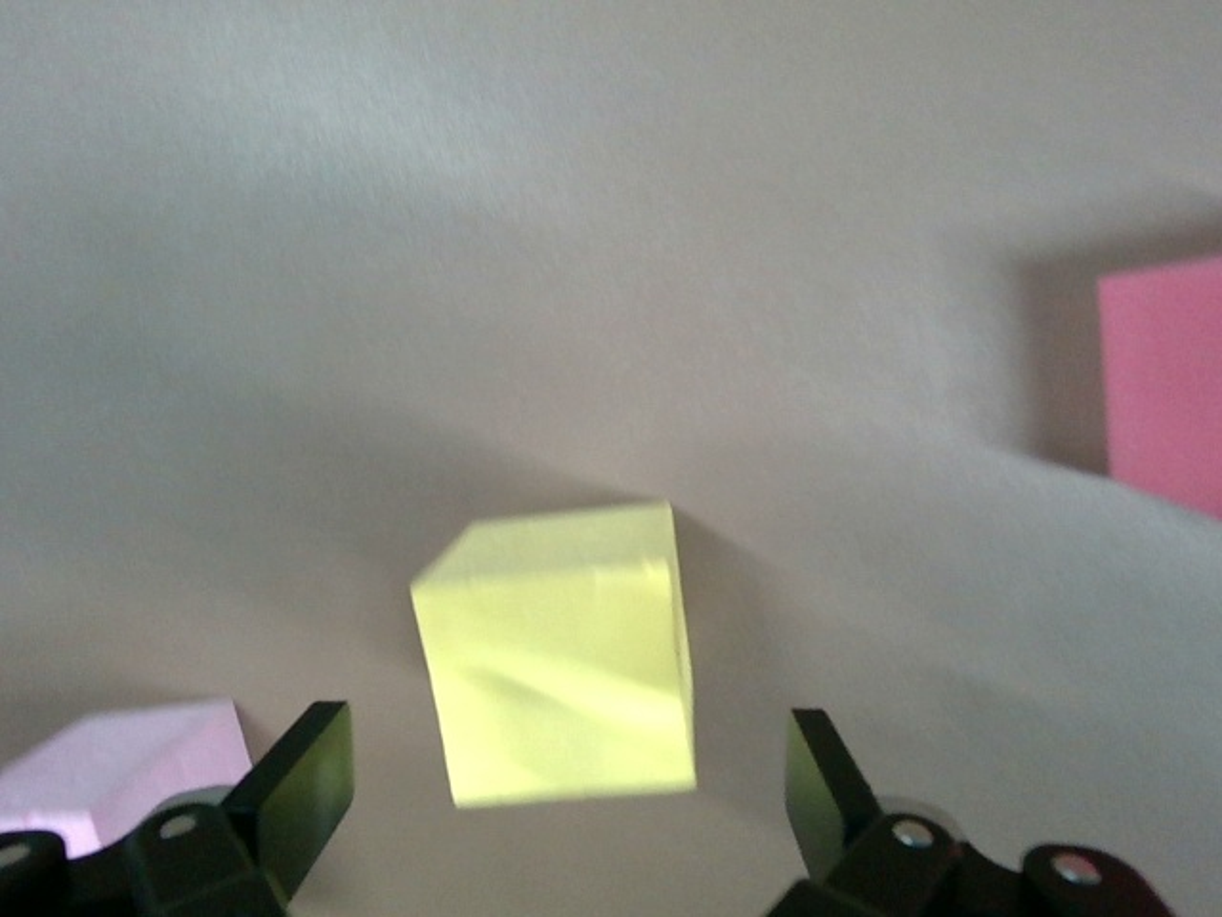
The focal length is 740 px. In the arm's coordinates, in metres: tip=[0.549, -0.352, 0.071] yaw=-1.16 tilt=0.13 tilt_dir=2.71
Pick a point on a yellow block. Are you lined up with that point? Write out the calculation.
Yellow block: at (558, 661)
Where the gripper would land: (581, 707)
Gap right in the picture ~ -0.006 m
Gap up in the picture ~ 0.012 m
Picture right, in the arm's axes = (cos(yaw), sin(yaw)) = (cos(-1.16), sin(-1.16)) = (0.399, -0.917)
Picture up, in the arm's axes = (-sin(yaw), cos(yaw)) = (0.917, 0.399)
Move = gap right * picture right + gap up * picture up = -0.006 * (0.399, -0.917) + 0.012 * (0.917, 0.399) = (0.009, 0.010) m
Goal = tip + move = (0.549, -0.352) + (0.009, 0.010) = (0.558, -0.342) m
Length of the move = sqrt(0.009**2 + 0.010**2) = 0.013 m
Lined up (within 0.02 m)? 0.013 < 0.02, so yes
